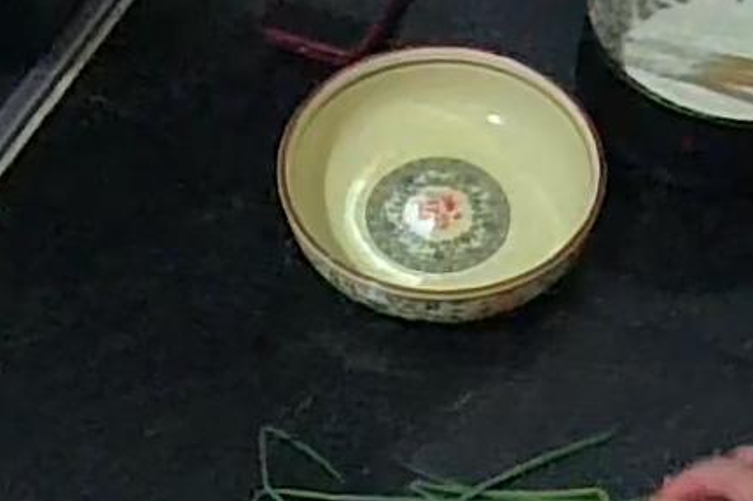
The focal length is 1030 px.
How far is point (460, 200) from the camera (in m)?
0.54
